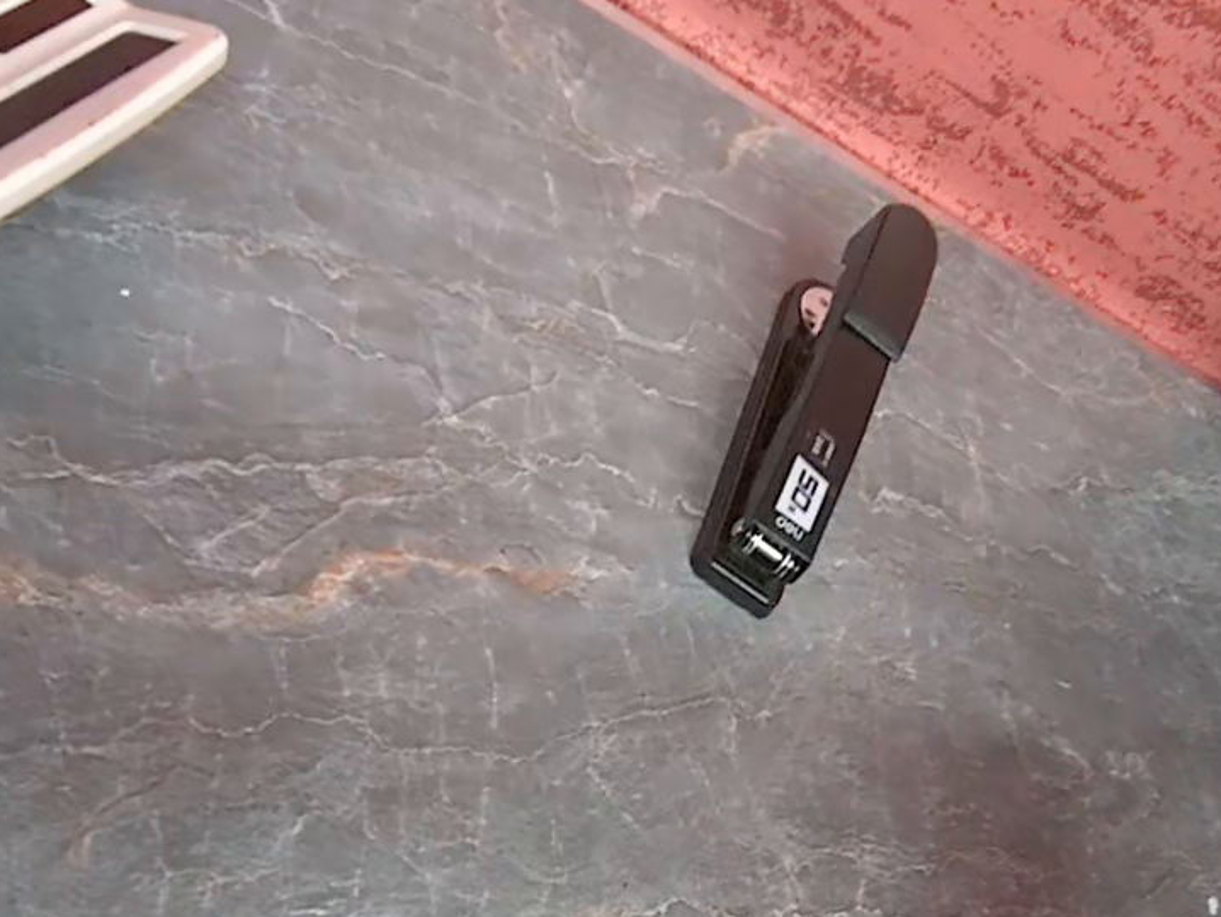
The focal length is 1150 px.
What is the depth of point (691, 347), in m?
0.414
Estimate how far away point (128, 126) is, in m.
0.276
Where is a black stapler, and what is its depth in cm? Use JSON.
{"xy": [842, 325], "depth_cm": 38.7}
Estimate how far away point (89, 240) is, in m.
0.307
